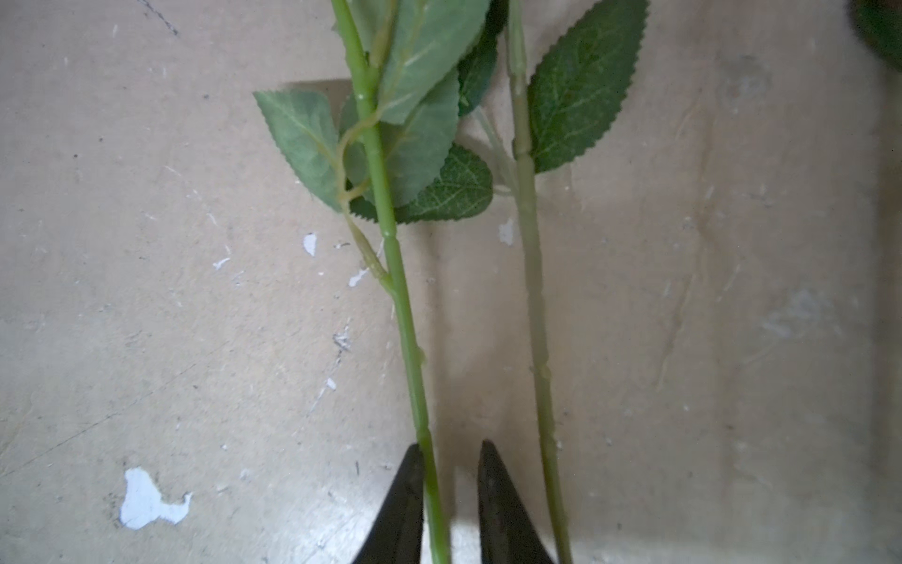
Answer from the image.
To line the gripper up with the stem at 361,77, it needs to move 1.0 in left.
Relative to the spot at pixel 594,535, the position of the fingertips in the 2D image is higher.
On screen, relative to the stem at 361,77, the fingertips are lower.
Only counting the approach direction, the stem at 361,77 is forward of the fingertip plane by 1.6 in.
